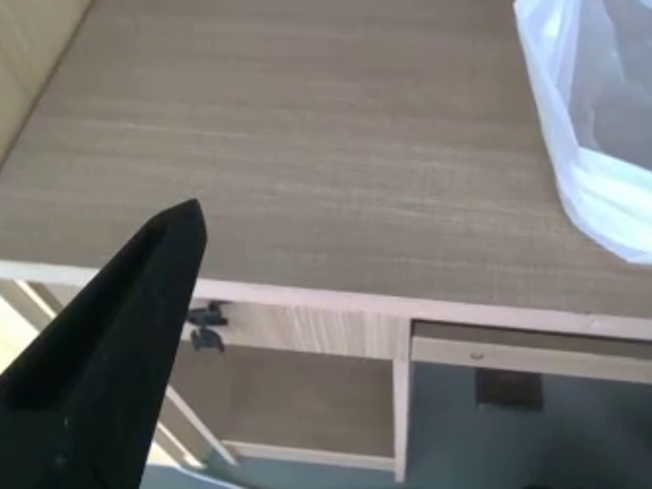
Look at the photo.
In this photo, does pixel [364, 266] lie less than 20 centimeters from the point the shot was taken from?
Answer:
No.
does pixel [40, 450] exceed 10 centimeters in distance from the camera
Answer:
No.
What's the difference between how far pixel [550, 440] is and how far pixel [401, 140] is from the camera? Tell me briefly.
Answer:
by 54.3 centimeters
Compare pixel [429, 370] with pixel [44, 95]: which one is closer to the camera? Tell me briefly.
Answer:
Pixel [44, 95], it seems.
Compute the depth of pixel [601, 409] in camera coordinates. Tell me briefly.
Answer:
Approximately 104.5 centimeters.
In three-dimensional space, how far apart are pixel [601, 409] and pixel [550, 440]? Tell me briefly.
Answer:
About 10.4 centimeters, straight-line.
